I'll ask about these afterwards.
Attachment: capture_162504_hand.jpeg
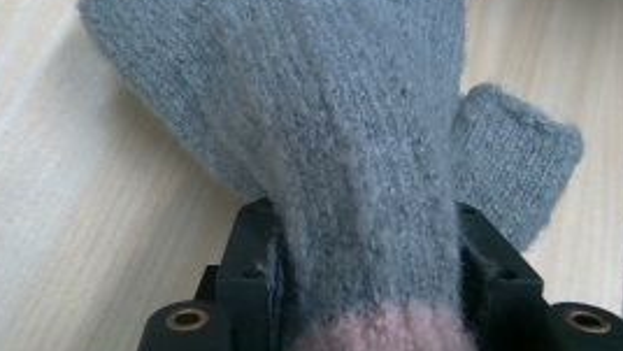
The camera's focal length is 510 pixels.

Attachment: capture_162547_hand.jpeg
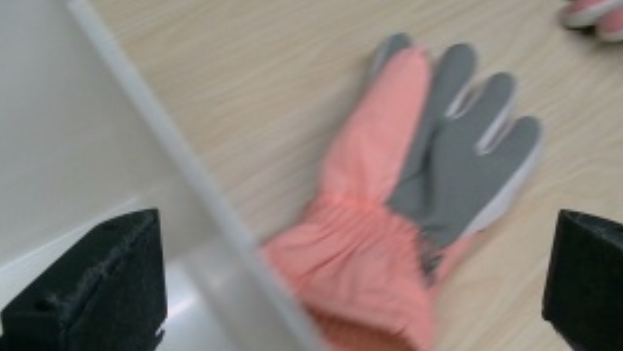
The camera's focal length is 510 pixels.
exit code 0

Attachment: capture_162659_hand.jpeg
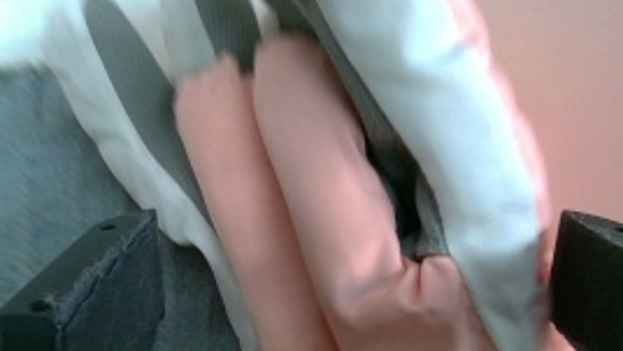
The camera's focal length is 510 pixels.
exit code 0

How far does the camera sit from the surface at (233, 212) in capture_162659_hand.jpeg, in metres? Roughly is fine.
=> approximately 0.10 m
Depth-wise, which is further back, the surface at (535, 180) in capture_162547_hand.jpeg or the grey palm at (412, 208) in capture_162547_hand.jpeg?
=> the surface at (535, 180) in capture_162547_hand.jpeg
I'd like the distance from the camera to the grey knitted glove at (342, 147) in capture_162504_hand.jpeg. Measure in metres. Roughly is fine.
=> approximately 0.08 m
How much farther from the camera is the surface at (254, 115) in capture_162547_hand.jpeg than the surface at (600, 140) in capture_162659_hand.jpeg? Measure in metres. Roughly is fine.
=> 0.06 m
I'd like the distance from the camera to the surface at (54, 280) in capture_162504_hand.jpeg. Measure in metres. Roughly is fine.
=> approximately 0.11 m
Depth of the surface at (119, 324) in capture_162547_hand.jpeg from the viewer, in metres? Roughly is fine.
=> approximately 0.08 m
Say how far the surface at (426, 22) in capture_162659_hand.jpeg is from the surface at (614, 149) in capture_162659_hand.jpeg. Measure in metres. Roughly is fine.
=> approximately 0.23 m
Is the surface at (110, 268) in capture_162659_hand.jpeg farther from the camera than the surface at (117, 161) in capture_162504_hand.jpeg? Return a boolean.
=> false
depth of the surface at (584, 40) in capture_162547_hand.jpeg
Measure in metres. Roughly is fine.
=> approximately 0.39 m
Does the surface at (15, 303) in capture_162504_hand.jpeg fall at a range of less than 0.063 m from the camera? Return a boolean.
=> false
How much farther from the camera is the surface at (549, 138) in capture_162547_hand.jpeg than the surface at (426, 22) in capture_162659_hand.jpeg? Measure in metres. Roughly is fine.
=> 0.26 m
